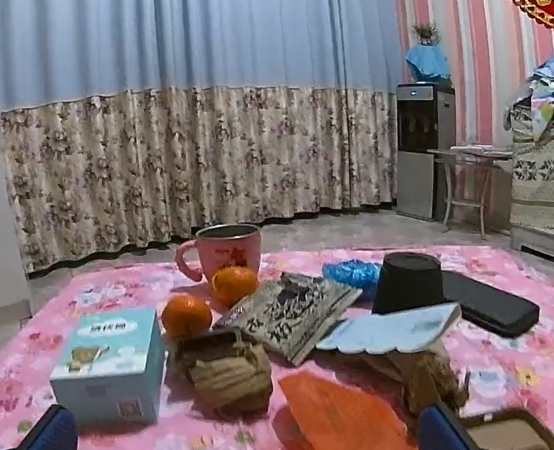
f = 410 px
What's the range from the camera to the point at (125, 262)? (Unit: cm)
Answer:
221.7 cm.
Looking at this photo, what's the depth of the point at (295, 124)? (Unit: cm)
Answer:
286.4 cm.
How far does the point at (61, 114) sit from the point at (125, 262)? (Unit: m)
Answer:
0.926 m.
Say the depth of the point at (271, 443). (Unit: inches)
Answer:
9.2 in.
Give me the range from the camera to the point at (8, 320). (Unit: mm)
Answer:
1484 mm.
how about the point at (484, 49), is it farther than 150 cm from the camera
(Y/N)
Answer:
Y.
